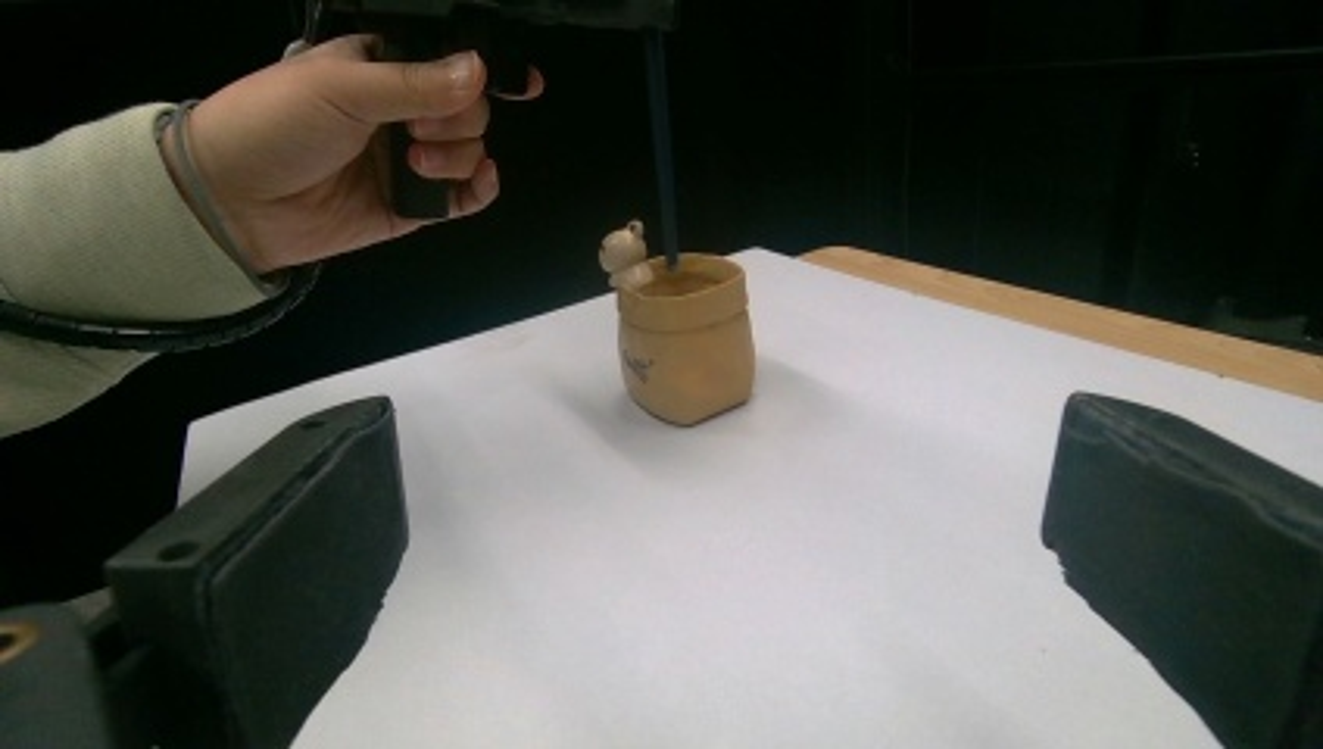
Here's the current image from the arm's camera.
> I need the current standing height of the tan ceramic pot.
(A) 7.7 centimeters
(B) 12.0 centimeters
A
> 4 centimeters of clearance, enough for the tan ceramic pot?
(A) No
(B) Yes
A
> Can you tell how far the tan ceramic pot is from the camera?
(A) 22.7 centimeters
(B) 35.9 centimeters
B
